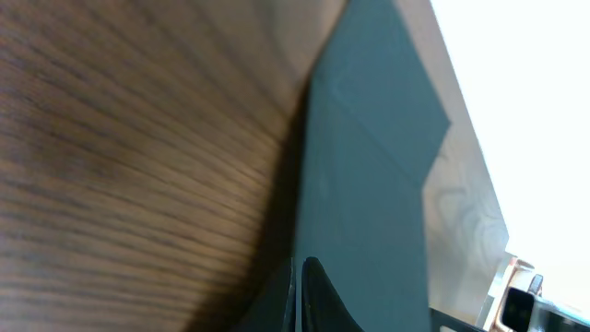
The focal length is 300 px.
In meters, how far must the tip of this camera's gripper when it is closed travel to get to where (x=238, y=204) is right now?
0.065

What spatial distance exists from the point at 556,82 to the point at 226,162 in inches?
14.06

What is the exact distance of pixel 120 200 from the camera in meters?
0.112

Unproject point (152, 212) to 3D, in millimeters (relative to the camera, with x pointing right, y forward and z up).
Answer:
(-59, 122, -19)

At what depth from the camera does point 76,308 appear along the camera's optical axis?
0.366 ft

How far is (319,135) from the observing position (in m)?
0.178

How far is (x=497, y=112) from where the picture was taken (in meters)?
0.363

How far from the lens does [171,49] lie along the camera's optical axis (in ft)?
0.364

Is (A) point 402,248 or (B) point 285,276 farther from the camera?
(A) point 402,248

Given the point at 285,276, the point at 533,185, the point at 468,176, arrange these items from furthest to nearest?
the point at 533,185 > the point at 468,176 > the point at 285,276

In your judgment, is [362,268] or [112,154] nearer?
[112,154]

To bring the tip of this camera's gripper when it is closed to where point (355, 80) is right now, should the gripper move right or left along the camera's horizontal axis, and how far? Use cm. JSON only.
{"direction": "right", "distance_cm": 3.7}

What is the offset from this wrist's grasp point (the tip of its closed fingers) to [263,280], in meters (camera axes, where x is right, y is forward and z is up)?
(-0.019, 0.083, -0.035)

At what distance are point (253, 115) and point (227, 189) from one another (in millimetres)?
38

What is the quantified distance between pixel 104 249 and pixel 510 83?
15.21 inches

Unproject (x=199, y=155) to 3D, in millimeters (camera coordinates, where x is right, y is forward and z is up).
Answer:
(-42, 130, 5)

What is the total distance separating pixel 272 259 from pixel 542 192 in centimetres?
57.5

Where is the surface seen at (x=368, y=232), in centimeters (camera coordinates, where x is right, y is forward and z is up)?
(5.9, 24.8, -5.5)

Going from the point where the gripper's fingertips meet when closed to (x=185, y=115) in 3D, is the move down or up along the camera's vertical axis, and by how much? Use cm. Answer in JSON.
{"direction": "up", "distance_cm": 5.4}

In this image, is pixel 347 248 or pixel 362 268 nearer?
pixel 347 248

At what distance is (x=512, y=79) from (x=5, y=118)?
39.6cm

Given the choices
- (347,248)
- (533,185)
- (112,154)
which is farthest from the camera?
(533,185)

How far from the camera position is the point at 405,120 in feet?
0.802

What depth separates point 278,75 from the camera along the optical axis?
5.80 inches

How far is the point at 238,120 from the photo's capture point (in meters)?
0.138

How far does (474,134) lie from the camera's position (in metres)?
0.381

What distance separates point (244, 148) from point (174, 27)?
59 millimetres
